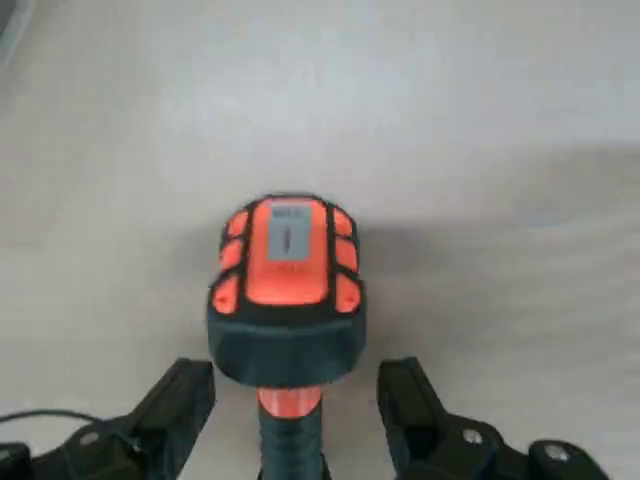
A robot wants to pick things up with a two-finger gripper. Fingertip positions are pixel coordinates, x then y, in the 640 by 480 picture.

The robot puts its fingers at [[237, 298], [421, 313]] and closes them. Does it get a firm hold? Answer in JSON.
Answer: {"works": false, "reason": "finger_hits_object"}

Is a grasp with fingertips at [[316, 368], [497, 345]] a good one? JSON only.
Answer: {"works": false, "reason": "finger_hits_object"}

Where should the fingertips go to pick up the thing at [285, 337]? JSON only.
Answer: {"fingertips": [[199, 305], [378, 278]]}

